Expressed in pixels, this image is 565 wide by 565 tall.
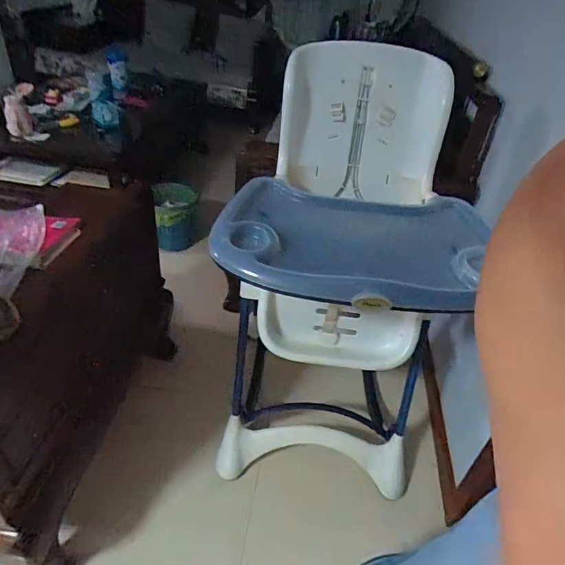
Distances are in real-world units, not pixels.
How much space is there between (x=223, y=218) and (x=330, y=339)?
0.45m

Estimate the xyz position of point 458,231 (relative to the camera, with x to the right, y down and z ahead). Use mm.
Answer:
(376, -109, 927)

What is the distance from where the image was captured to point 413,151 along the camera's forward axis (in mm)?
1218

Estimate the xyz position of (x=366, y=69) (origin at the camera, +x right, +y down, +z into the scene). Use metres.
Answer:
(0.209, -0.528, 1.078)

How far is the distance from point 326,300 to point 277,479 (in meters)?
0.80

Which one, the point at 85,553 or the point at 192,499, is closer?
the point at 85,553

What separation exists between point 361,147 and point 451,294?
57.9cm

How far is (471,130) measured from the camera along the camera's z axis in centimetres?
159.5

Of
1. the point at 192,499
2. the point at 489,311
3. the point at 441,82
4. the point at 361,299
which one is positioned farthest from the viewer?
the point at 192,499

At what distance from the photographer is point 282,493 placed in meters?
1.29

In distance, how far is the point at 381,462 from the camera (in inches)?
50.52

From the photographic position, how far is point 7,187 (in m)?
2.18

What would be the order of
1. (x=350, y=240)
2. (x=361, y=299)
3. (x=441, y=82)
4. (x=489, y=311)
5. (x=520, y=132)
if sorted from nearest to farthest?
(x=489, y=311), (x=361, y=299), (x=350, y=240), (x=441, y=82), (x=520, y=132)

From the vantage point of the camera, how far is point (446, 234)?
924 mm

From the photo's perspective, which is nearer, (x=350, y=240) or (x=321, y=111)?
(x=350, y=240)

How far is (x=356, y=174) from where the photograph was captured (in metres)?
1.20

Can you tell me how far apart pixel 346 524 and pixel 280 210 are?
3.108 feet

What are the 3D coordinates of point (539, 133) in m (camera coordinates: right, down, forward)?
(0.903, -0.522, 1.524)

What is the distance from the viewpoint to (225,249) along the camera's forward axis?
758 millimetres

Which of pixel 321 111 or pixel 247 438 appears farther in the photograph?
pixel 247 438

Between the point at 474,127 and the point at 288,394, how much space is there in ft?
3.87

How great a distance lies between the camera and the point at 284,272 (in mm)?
733

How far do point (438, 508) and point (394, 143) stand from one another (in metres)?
1.04
